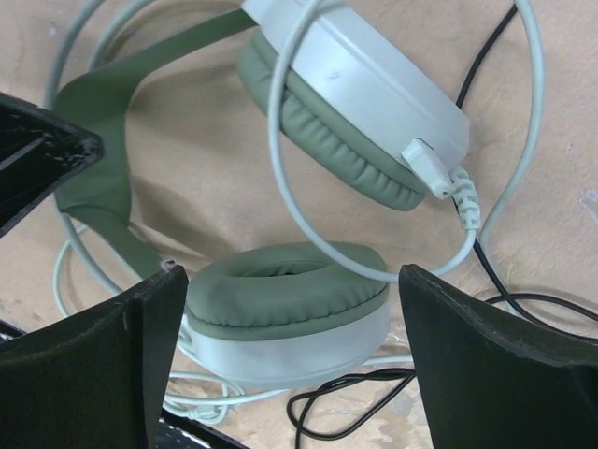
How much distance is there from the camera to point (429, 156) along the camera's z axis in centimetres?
13.6

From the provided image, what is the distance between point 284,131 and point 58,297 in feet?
0.82

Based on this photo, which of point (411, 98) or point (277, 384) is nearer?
point (411, 98)

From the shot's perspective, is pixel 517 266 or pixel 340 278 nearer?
pixel 340 278

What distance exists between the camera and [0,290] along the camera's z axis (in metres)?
0.31

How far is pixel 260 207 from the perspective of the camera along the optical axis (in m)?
0.25

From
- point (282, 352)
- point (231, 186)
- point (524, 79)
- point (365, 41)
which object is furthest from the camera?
point (231, 186)

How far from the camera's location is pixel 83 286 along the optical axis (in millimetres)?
295

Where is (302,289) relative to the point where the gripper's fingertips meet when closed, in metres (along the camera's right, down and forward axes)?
(0.004, 0.008, 0.012)

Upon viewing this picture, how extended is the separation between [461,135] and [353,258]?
0.248 ft

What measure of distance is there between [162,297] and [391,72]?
99 millimetres

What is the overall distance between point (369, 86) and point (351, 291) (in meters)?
0.08

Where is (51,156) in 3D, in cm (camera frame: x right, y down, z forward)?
(-11.0, -3.0, 17.9)

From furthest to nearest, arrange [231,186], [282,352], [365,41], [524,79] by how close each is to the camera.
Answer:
[231,186], [524,79], [282,352], [365,41]

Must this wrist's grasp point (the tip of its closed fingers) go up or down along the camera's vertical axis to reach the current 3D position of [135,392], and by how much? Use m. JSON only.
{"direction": "down", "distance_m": 0.025}

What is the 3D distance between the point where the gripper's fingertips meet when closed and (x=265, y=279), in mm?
26

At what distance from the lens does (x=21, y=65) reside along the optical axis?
26.6 centimetres

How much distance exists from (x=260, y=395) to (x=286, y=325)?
0.455 feet

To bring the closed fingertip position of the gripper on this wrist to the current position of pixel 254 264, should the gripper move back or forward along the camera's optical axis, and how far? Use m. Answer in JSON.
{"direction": "forward", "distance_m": 0.057}

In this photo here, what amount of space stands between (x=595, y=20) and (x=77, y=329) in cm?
24.8

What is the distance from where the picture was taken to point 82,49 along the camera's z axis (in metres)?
0.25

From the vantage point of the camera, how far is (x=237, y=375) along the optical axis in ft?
0.53

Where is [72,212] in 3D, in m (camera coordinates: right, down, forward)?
(-0.127, -0.007, 0.225)

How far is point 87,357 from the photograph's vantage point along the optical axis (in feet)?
0.26

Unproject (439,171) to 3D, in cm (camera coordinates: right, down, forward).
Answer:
(4.8, -1.8, 13.8)

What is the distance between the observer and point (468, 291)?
23.4 cm
